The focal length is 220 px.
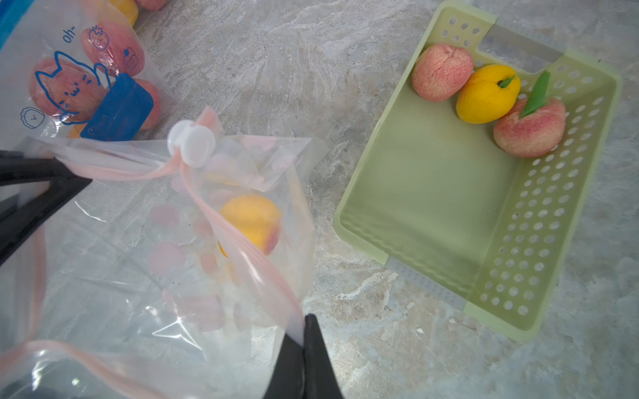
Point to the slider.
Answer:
(191, 143)

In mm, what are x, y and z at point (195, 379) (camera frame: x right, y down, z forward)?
(-140, 215, 286)

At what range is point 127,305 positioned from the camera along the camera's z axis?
0.994 feet

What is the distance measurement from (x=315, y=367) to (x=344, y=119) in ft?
1.06

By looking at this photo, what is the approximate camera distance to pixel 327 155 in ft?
1.09

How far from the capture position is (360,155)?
331mm

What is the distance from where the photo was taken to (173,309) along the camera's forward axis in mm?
300

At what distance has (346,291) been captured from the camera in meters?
0.30

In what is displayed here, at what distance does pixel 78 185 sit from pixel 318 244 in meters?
0.24

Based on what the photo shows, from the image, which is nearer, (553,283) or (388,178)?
(553,283)

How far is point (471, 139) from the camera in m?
0.33

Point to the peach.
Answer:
[251,221]

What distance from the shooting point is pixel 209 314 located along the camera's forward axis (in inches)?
11.71

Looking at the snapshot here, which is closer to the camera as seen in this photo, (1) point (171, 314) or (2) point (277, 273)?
(2) point (277, 273)

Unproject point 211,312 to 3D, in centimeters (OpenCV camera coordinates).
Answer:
(-12.5, 14.0, 29.8)

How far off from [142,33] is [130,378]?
482mm

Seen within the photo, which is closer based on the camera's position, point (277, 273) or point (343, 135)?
point (277, 273)

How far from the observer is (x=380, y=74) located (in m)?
0.35

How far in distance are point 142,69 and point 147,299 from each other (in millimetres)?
289
